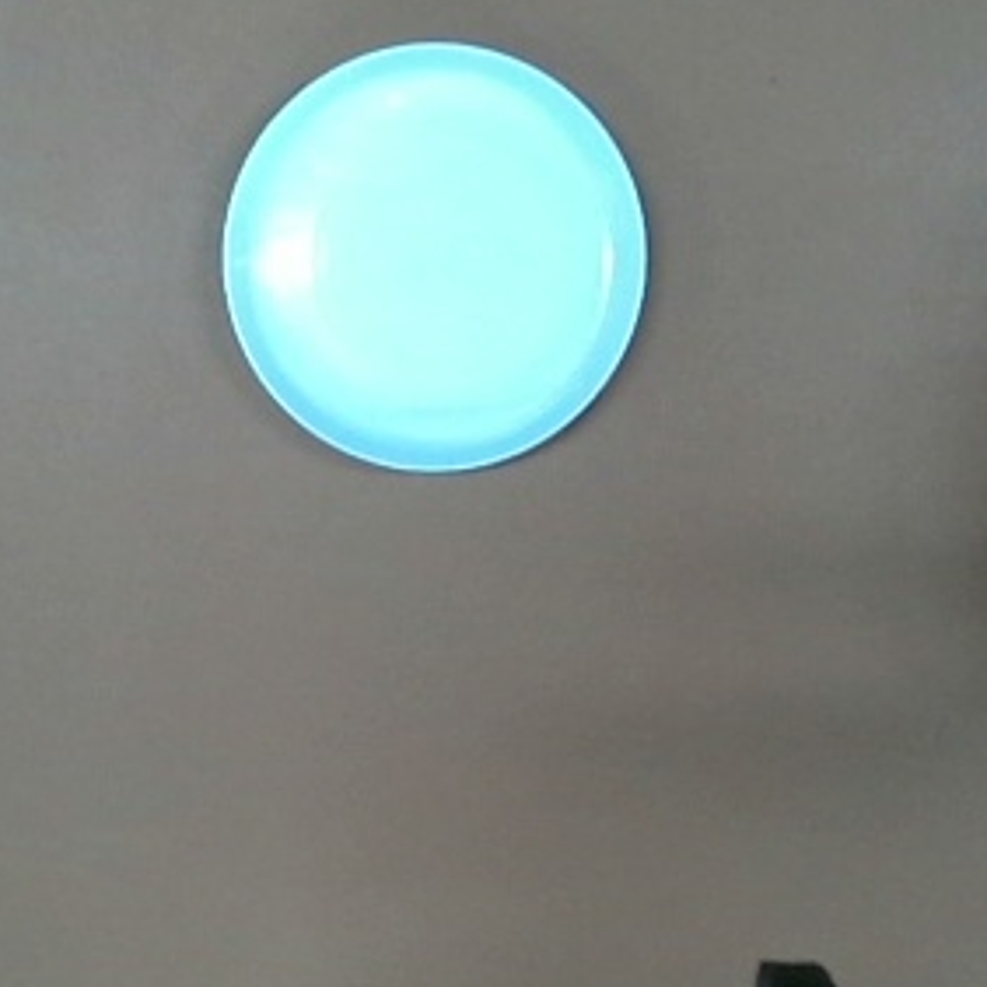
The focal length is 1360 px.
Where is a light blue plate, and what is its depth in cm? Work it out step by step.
Position in the image: (439, 215)
Edges: (435, 43), (435, 470)
Size in the image = 470 - 43 = 427 px
Real size: about 18.5 cm
Distance from the camera = focal length * real size / size in the image = 1360 * 18.5 / 427 = 58.9 cm
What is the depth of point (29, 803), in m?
0.644
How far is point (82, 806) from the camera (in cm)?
64.5
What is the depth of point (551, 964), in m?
0.653
